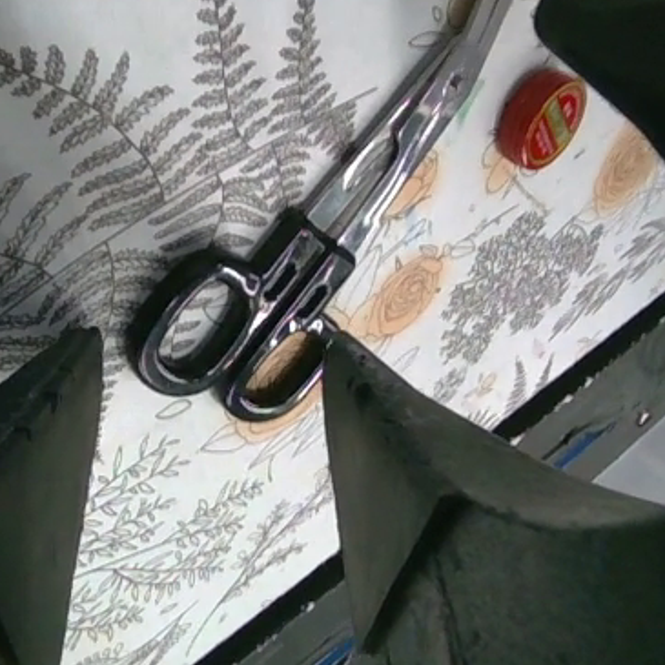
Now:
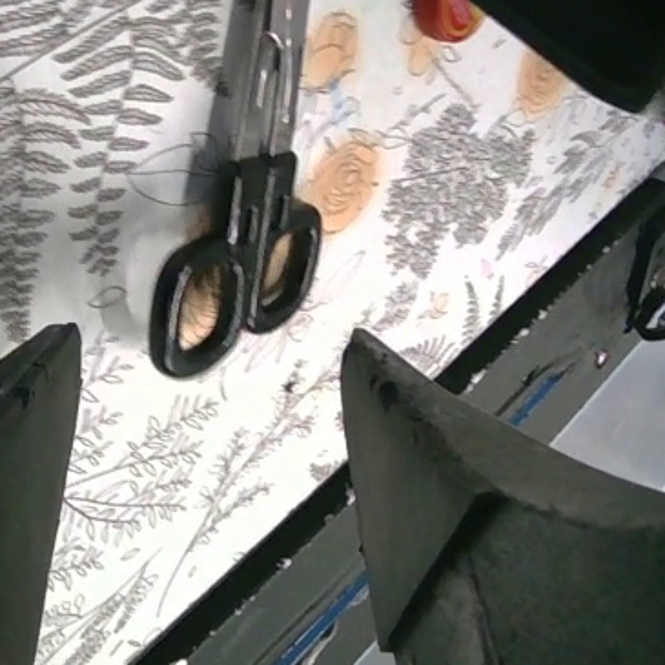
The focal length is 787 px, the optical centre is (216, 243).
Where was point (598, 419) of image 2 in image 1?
[635, 465]
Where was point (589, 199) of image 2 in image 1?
[652, 277]
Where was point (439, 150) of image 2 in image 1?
[506, 253]
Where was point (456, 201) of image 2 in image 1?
[516, 294]
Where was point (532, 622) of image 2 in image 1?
on the gripper
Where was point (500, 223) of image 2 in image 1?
[557, 308]
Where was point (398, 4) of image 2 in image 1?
[482, 134]
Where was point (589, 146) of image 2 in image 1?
[659, 231]
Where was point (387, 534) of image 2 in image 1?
on the gripper
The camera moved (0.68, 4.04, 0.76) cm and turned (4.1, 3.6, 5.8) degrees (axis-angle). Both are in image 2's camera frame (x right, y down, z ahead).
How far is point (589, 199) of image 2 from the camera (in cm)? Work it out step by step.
Same point in image 1: (652, 277)
Lens distortion: small
Without the rotation = (652, 277) rotated by (-4.1, -3.6, -5.8) degrees = (595, 291)
Shift in y = 291 − 199 = 92 px
Pixels from centre = 291 − 243 = 48 px
Depth = (focal length × move down − pixels from centre × move ahead) / shift = (787 × 4.04 − 48 × 0.76) / 92 = (3179.48 − 36.48) / 92 = 3143 / 92 = 34.2 cm
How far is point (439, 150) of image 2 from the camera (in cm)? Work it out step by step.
Same point in image 1: (506, 253)
Lens distortion: small
Without the rotation = (506, 253) rotated by (-4.1, -3.6, -5.8) degrees = (454, 282)
Shift in y = 282 − 150 = 132 px
Pixels from centre = 282 − 243 = 39 px
Depth = (focal length × move down − pixels from centre × move ahead) / shift = (787 × 4.04 − 39 × 0.76) / 132 = (3179.48 − 29.64) / 132 = 3149.84 / 132 = 23.9 cm
